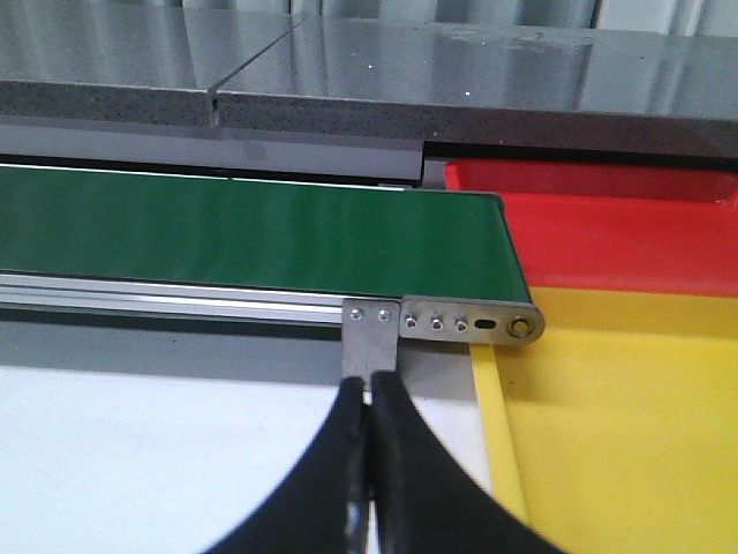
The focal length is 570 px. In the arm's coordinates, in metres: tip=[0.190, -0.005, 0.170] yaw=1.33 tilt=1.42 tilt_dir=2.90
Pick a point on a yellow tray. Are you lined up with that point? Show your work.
Yellow tray: at (629, 416)
Spot straight below the gripper: below the image
Gap right in the image ≈ 0.153 m
Gap up in the image ≈ 0.167 m
Image right, in the arm's axes = (cos(yaw), sin(yaw)) = (cos(1.33), sin(1.33)) = (0.238, 0.971)
Image up, in the arm's axes = (-sin(yaw), cos(yaw)) = (-0.971, 0.238)
Move = gap right × image right + gap up × image up = 0.153 × (0.238, 0.971) + 0.167 × (-0.971, 0.238) = (-0.126, 0.188) m
Goal = tip + move = (0.190, -0.005) + (-0.126, 0.188) = (0.064, 0.183) m
Distance to move = √((-0.126)² + 0.188²) = 0.226 m
Lined up (within 0.02 m)? 0.226 ≥ 0.02, so no
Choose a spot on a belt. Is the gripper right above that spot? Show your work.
Belt: at (254, 241)
Spot straight below the gripper: below the image
Gap right in the image ≈ -0.077 m
Gap up in the image ≈ 0.245 m
Image right, in the arm's axes = (cos(yaw), sin(yaw)) = (cos(1.33), sin(1.33)) = (0.238, 0.971)
Image up, in the arm's axes = (-sin(yaw), cos(yaw)) = (-0.971, 0.238)
Move = gap right × image right + gap up × image up = -0.077 × (0.238, 0.971) + 0.245 × (-0.971, 0.238) = (-0.256, -0.016) m
Goal = tip + move = (0.190, -0.005) + (-0.256, -0.016) = (-0.066, -0.021) m
Distance to move = √((-0.256)² + (-0.016)²) = 0.256 m
Lined up (within 0.02 m)? 0.256 ≥ 0.02, so no
